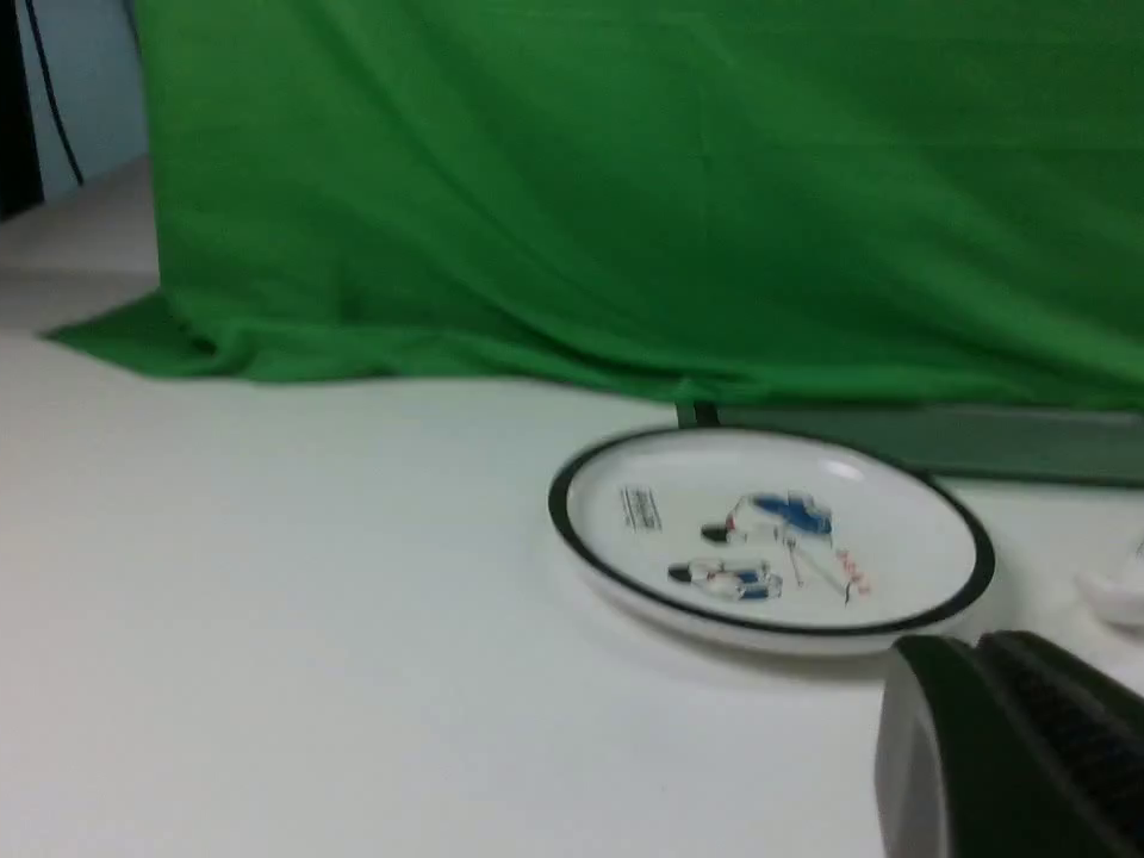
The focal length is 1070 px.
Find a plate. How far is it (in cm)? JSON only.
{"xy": [763, 538], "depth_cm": 48.5}
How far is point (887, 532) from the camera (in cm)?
49.1
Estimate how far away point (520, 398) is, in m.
0.634
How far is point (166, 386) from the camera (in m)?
0.620
